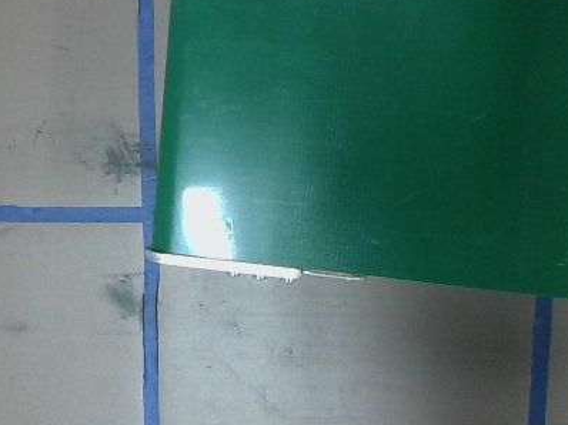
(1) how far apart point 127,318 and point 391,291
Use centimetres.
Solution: 16.9 centimetres.
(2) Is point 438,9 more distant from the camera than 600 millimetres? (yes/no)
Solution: No.
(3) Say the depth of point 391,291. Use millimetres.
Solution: 408 millimetres.
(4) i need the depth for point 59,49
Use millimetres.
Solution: 406 millimetres.
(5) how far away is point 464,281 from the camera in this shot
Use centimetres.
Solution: 33.0 centimetres.
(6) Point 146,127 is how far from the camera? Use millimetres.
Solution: 408 millimetres.
